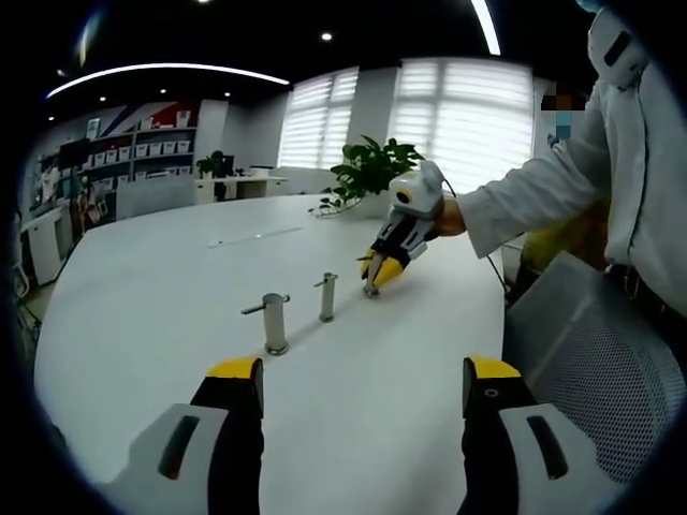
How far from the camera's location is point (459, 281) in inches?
17.89

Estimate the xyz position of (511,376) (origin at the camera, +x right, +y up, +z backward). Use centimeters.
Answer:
(6.9, -5.3, -7.7)

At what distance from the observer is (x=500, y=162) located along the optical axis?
6.039 ft

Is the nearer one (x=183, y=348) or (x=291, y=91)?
(x=183, y=348)

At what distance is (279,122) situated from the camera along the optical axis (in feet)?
12.063

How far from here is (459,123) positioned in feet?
6.490

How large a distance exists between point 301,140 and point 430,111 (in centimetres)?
233.1

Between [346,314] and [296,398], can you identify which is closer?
[296,398]

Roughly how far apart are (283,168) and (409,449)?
4374 mm

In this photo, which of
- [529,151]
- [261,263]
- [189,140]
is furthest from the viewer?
[189,140]

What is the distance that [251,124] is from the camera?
420.1 centimetres

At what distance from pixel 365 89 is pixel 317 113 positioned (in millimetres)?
1031

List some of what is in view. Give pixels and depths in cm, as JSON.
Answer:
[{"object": "potted plant", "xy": [370, 173], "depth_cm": 85.9}]

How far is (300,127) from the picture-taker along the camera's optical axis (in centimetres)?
343.6

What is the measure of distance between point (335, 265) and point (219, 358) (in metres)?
0.291

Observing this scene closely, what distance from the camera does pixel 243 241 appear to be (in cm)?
48.9

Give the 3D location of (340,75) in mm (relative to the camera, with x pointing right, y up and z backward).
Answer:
(-303, 2982, -2722)

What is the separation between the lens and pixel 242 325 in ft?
0.774
